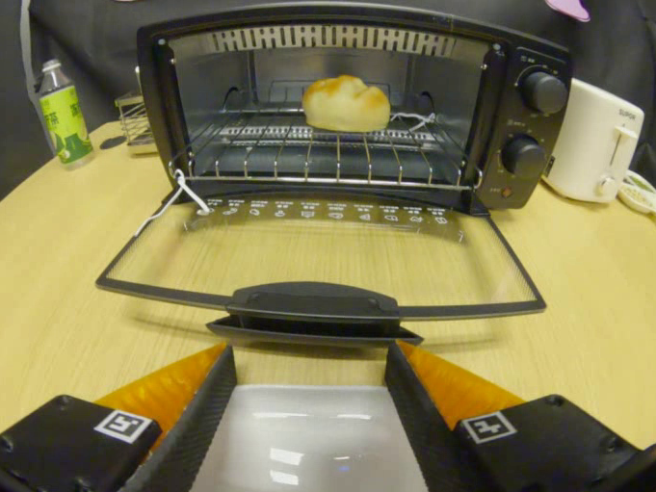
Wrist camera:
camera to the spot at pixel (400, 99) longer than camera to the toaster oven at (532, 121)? yes
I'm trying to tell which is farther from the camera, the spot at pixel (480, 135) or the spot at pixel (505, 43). the spot at pixel (480, 135)
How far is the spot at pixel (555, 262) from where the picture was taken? 22.6 centimetres
